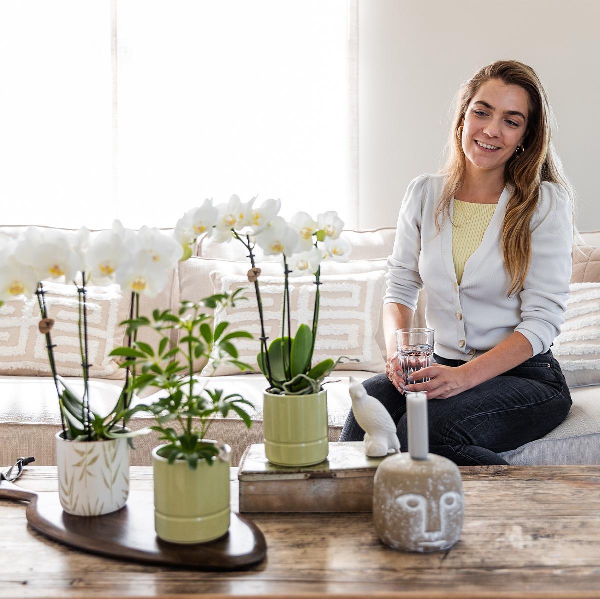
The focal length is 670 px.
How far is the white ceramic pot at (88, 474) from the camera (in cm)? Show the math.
Edges: (92, 440), (92, 515)
Physical size ≈ 11.0 cm
Size in the image = 515 - 440 = 75 px
Depth = focal length * physical size / size in the image = 670 * 11.0 / 75 = 98.3 cm
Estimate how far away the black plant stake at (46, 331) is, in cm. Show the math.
Edges: (44, 291), (63, 435)
Physical size ≈ 20.8 cm
Size in the image = sqrt((63 - 44)^2 + (435 - 291)^2) = 145 px
Depth = focal length * physical size / size in the image = 670 * 20.8 / 145 = 96.1 cm
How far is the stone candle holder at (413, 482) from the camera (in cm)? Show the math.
Edges: (418, 392), (418, 552)
Physical size ≈ 21.4 cm
Size in the image = 552 - 392 = 160 px
Depth = focal length * physical size / size in the image = 670 * 21.4 / 160 = 89.6 cm
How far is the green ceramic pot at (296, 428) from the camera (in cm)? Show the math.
Edges: (295, 394), (295, 466)
Physical size ≈ 11.4 cm
Size in the image = 466 - 394 = 72 px
Depth = focal length * physical size / size in the image = 670 * 11.4 / 72 = 106.1 cm
